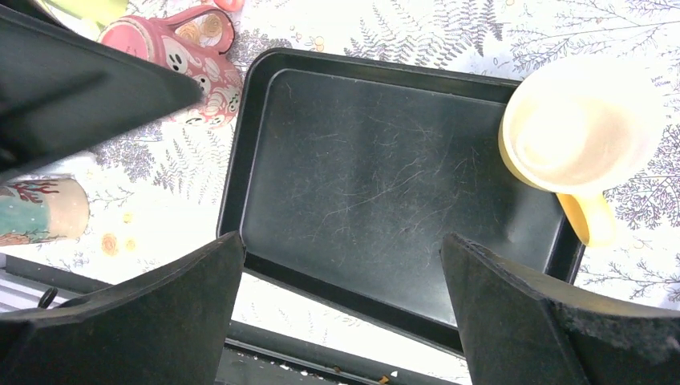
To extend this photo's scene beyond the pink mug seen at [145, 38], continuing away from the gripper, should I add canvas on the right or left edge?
Left
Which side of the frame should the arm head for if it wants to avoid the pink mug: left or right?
Right
